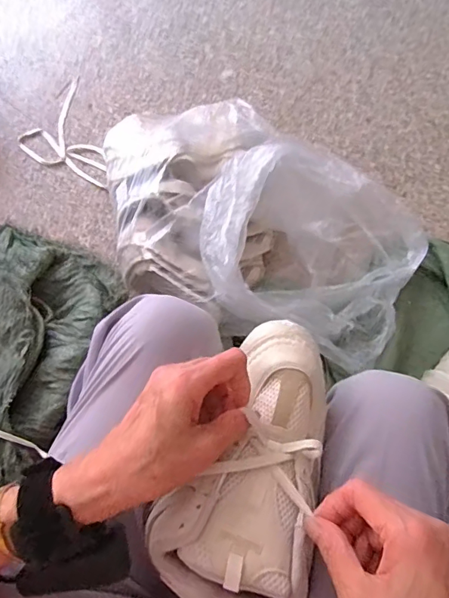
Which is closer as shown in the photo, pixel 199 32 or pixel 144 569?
pixel 144 569

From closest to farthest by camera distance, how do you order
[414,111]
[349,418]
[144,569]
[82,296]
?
[144,569] < [349,418] < [82,296] < [414,111]

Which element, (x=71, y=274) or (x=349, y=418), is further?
(x=71, y=274)

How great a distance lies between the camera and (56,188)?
1001 mm

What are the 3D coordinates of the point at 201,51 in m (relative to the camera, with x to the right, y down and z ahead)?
(-0.058, -0.630, 1.173)

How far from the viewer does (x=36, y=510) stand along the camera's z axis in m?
0.28

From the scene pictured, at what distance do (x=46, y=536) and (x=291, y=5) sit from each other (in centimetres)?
138.8

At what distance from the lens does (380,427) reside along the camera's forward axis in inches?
15.32

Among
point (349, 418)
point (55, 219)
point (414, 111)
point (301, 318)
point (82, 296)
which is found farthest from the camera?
point (414, 111)

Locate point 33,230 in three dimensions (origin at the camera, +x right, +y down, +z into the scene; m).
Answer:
(-0.393, -0.141, 0.950)

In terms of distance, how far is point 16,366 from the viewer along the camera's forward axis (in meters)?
0.73

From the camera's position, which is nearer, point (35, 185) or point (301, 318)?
point (301, 318)

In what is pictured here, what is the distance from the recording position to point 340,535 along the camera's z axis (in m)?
0.31

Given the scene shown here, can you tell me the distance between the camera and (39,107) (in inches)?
42.53

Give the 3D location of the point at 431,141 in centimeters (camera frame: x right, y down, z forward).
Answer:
(48.4, -36.8, 108.0)

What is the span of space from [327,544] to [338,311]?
502 millimetres

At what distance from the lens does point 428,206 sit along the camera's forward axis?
3.357ft

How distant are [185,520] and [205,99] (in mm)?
1005

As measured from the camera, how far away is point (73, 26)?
1.18m

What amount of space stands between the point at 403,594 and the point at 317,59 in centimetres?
119.3

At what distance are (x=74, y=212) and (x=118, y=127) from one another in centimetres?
19.8

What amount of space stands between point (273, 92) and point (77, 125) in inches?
18.48

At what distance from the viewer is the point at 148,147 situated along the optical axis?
2.734 ft
